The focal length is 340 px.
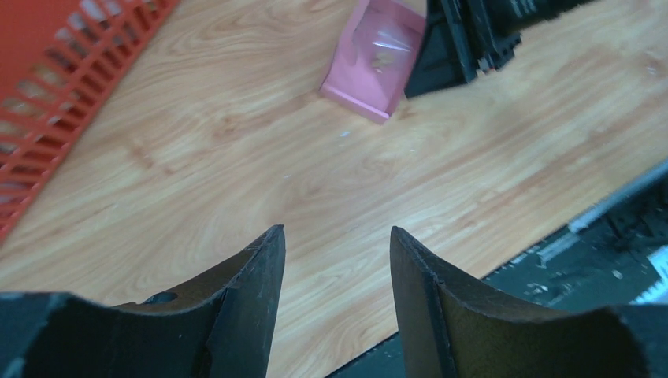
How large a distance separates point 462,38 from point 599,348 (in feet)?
0.98

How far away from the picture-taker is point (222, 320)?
69mm

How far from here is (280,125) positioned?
364mm

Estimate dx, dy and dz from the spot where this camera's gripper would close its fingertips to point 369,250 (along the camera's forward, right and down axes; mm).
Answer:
(214, 33, 45)

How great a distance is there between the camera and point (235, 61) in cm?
36.4

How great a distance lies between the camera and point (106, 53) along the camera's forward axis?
29.8 centimetres

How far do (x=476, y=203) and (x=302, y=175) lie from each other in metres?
0.20

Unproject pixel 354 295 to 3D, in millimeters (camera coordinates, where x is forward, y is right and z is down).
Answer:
(355, 15, 108)

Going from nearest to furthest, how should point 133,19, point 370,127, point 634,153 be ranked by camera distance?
point 133,19, point 370,127, point 634,153

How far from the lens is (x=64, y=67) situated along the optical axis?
0.26m

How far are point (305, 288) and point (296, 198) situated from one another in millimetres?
94

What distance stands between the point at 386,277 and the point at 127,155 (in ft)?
0.96

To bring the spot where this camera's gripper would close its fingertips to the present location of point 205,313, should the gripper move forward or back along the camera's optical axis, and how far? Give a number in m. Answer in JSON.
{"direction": "back", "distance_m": 0.088}

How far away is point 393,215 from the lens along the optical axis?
1.218 feet

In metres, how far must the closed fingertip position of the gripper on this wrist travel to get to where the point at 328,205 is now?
0.21

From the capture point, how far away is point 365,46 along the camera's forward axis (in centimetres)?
38.7

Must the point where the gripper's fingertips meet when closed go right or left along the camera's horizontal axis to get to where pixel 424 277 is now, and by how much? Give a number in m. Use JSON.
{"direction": "right", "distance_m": 0.024}

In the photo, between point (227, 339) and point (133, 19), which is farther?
point (133, 19)

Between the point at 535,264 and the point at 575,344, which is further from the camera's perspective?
the point at 535,264

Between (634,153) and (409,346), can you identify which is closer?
(409,346)

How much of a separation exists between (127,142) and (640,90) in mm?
620

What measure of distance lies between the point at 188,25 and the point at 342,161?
0.22 m

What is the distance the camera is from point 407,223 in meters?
0.37

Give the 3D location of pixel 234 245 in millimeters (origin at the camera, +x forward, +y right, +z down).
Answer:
(343, -107, 53)

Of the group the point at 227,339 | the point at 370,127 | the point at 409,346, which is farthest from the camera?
the point at 370,127

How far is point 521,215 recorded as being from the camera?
1.294ft

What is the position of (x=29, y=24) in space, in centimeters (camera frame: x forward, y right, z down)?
(21.2, -19.5, -10.5)
